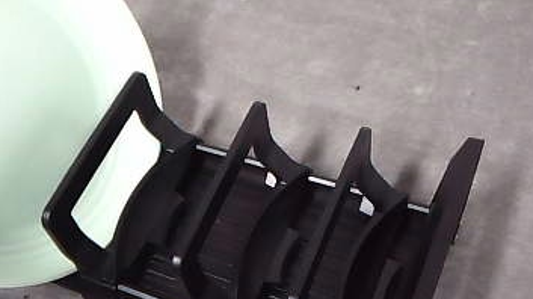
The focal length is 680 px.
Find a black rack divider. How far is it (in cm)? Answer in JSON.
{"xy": [275, 262], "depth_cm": 37.1}
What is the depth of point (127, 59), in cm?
40.6
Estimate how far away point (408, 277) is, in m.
0.327
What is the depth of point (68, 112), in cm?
40.4
